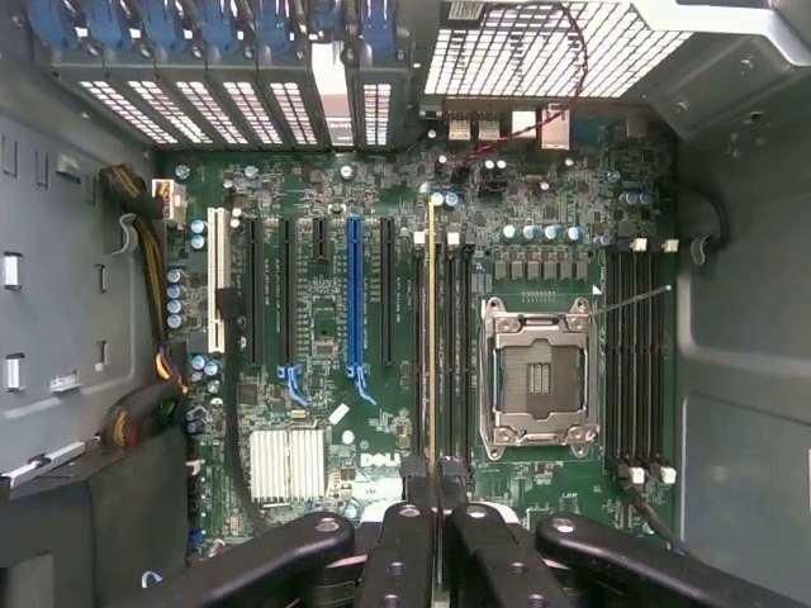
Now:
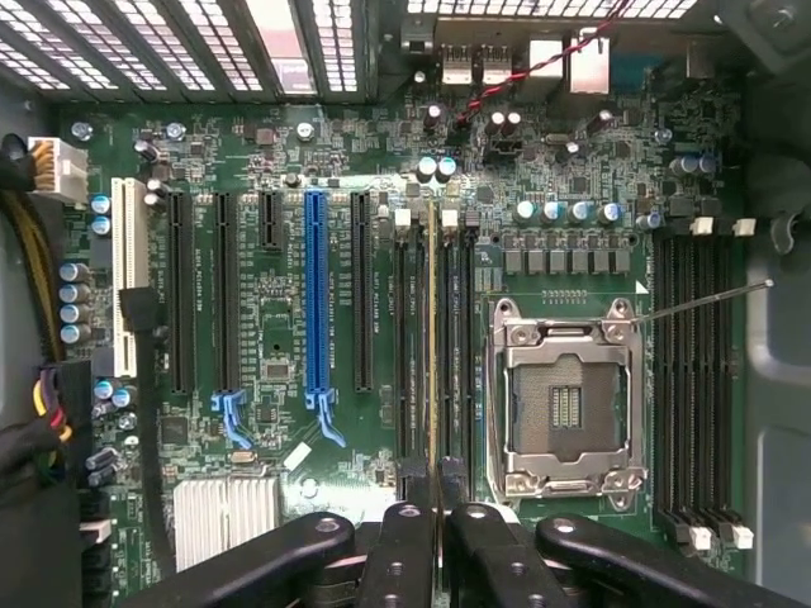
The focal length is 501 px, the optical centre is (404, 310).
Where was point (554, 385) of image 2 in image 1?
[530, 362]
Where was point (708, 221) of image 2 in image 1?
[643, 241]
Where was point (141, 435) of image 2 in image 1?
[226, 396]
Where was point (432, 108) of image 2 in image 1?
[441, 157]
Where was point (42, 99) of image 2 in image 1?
[156, 149]
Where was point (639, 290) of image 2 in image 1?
[595, 292]
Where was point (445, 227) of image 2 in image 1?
[450, 245]
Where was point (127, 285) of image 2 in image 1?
[218, 286]
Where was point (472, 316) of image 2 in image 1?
[469, 310]
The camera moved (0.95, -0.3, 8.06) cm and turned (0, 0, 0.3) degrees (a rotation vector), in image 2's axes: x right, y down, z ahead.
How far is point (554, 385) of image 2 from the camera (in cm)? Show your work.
Match in image 1: (530, 362)
Lens distortion: small
With the camera's turn undone = (530, 362) rotated by (0, 0, -0.3) degrees = (530, 361)
Shift in x = 530 - 554 = -24 px
Pixels from centre = 530 - 404 = 126 px
Depth = (focal length × move right - pixels from centre × move ahead) / shift = (501 × 0.95 - 126 × 8.06) / (-24) = (475.95 - 1015.56) / (-24) = -539.61 / (-24) = 22.5 cm
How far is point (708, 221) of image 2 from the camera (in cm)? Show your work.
Match in image 1: (643, 241)
Lens distortion: small
With the camera's turn undone = (643, 241) rotated by (0, 0, -0.3) degrees = (643, 240)
Shift in x = 643 - 708 = -65 px
Pixels from centre = 643 - 404 = 239 px
Depth = (focal length × move right - pixels from centre × move ahead) / shift = (501 × 0.95 - 239 × 8.06) / (-65) = (475.95 - 1926.34) / (-65) = -1450.39 / (-65) = 22.3 cm
